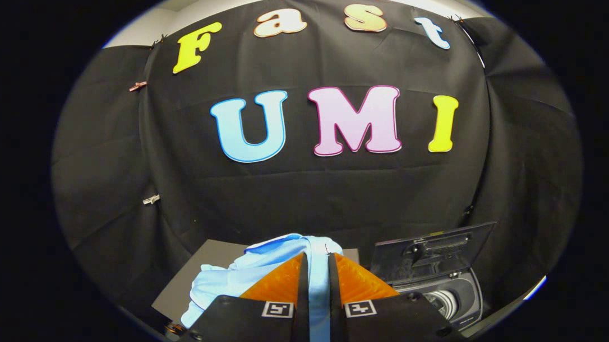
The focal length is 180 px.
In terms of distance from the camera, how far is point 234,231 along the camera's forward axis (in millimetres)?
885

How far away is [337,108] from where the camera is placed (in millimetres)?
666

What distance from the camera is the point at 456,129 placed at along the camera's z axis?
0.643 meters

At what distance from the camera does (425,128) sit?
0.659 meters

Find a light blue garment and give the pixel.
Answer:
(238, 279)

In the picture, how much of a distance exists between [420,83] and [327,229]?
2.968 ft

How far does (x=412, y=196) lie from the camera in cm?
77.1

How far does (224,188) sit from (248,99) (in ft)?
1.503

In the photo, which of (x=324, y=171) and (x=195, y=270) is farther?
(x=324, y=171)

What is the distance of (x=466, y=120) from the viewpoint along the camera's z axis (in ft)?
2.031

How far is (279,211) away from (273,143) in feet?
1.160

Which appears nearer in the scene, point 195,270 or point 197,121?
point 195,270

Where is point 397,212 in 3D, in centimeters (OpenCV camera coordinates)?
(45.6, 23.4, 80.5)

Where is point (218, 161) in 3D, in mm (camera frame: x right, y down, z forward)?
(-376, -50, 747)

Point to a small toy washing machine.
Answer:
(453, 299)

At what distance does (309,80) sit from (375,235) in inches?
35.52

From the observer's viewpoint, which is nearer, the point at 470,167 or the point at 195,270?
the point at 195,270

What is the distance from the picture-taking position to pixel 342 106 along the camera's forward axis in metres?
0.661

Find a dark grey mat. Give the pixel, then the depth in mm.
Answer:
(183, 280), 281 mm

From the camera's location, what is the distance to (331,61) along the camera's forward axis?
1.965ft
